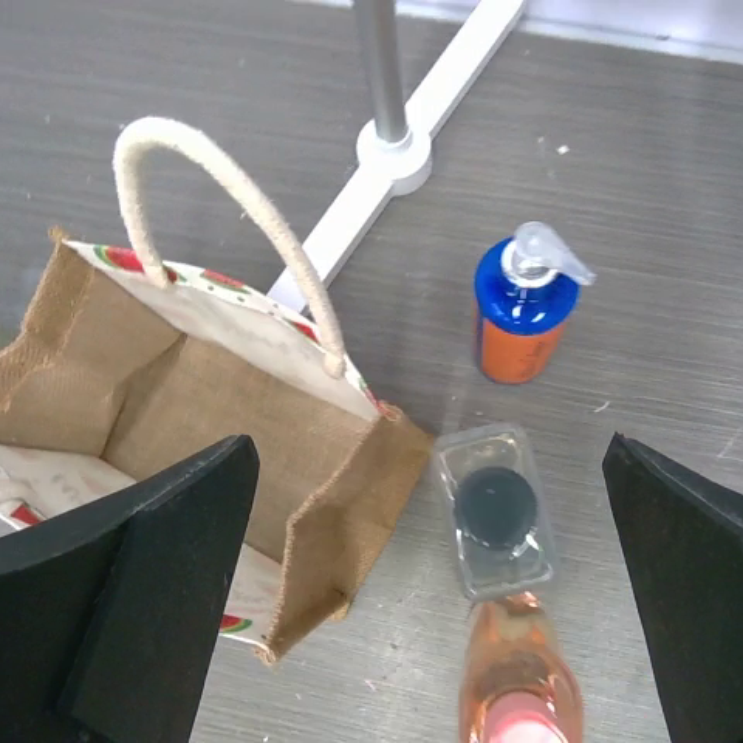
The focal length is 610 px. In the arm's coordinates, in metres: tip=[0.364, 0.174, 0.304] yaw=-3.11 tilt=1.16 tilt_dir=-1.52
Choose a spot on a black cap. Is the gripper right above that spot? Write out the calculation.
Black cap: at (496, 499)
Going straight down, the gripper lands at: (444, 498)
Offset right in the picture ≈ 0.021 m
Offset up in the picture ≈ -0.002 m
Picture right, in the arm's axes = (cos(yaw), sin(yaw)) = (cos(-3.11), sin(-3.11)) = (-1.000, -0.032)
Picture up, in the arm's axes = (-sin(yaw), cos(yaw)) = (0.032, -1.000)
Move = offset right × picture right + offset up × picture up = 0.021 × (-1.000, -0.032) + (-0.002) × (0.032, -1.000) = (-0.021, 0.001) m
New position = tip + move = (0.364, 0.174) + (-0.021, 0.001) = (0.343, 0.175) m
Length of the move = √((-0.021)² + 0.001²) = 0.021 m
Lined up (within 0.02 m)? 0.021 ≥ 0.02, so no
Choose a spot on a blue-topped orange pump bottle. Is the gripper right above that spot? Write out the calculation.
Blue-topped orange pump bottle: at (530, 277)
Going straight down, the gripper lands at: (444, 498)
Offset right in the picture ≈ 0.041 m
Offset up in the picture ≈ 0.104 m
Picture right, in the arm's axes = (cos(yaw), sin(yaw)) = (cos(-3.11), sin(-3.11)) = (-1.000, -0.032)
Picture up, in the arm's axes = (-sin(yaw), cos(yaw)) = (0.032, -1.000)
Move = offset right × picture right + offset up × picture up = 0.041 × (-1.000, -0.032) + 0.104 × (0.032, -1.000) = (-0.038, -0.105) m
New position = tip + move = (0.364, 0.174) + (-0.038, -0.105) = (0.326, 0.069) m
Length of the move = √((-0.038)² + (-0.105)²) = 0.112 m
Lined up (within 0.02 m)? 0.112 ≥ 0.02, so no
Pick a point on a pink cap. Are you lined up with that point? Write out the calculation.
Pink cap: at (519, 719)
Going straight down, the gripper lands at: (444, 498)
Offset right in the picture ≈ 0.026 m
Offset up in the picture ≈ -0.081 m
Picture right, in the arm's axes = (cos(yaw), sin(yaw)) = (cos(-3.11), sin(-3.11)) = (-1.000, -0.032)
Picture up, in the arm's axes = (-sin(yaw), cos(yaw)) = (0.032, -1.000)
Move = offset right × picture right + offset up × picture up = 0.026 × (-1.000, -0.032) + (-0.081) × (0.032, -1.000) = (-0.029, 0.080) m
New position = tip + move = (0.364, 0.174) + (-0.029, 0.080) = (0.335, 0.254) m
Length of the move = √((-0.029)² + 0.080²) = 0.085 m
Lined up (within 0.02 m)? 0.085 ≥ 0.02, so no
